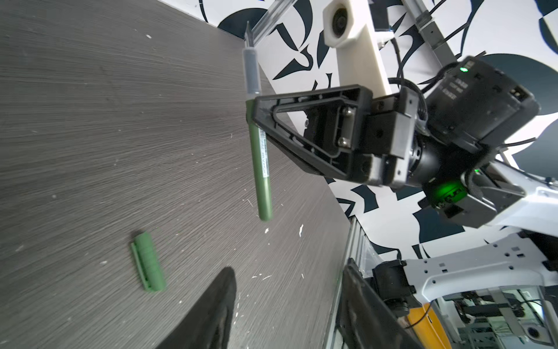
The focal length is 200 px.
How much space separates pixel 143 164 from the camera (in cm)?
24.4

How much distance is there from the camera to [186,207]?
0.863 ft

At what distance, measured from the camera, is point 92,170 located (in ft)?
0.667

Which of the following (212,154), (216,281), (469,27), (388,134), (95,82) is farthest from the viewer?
(469,27)

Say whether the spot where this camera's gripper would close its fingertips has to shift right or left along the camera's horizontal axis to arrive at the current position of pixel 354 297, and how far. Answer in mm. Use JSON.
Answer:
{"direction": "right", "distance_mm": 31}

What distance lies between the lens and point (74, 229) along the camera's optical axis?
17.5cm

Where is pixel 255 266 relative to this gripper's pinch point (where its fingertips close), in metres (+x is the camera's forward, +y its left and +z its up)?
(0.213, 0.048, -0.096)

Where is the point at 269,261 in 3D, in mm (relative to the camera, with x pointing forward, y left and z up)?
(335, 28, -152)

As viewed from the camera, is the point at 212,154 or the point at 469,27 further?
the point at 469,27

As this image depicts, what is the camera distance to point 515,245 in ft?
1.036

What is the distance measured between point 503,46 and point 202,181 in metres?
0.754

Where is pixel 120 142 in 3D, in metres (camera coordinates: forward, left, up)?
(0.234, 0.201, 0.027)

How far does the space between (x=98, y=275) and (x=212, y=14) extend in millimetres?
626

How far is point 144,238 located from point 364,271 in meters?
0.581

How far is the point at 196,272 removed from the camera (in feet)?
0.781

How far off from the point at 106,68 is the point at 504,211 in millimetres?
509

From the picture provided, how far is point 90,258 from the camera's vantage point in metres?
0.175

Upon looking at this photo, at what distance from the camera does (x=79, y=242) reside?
0.572 feet

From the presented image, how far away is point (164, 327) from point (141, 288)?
43 mm

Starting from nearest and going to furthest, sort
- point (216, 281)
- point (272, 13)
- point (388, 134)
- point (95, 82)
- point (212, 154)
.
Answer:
point (216, 281)
point (388, 134)
point (95, 82)
point (212, 154)
point (272, 13)

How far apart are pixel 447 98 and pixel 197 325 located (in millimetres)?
221

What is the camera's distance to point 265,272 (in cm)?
31.8

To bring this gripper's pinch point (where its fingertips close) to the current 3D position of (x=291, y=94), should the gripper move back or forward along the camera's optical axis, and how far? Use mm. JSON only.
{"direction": "forward", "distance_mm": 37}

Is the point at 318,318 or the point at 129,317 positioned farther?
the point at 318,318

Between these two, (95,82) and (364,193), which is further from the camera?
(364,193)

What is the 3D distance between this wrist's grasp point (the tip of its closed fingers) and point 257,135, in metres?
0.082

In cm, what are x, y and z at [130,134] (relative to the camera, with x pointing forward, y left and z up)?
(24.7, 19.9, 3.8)
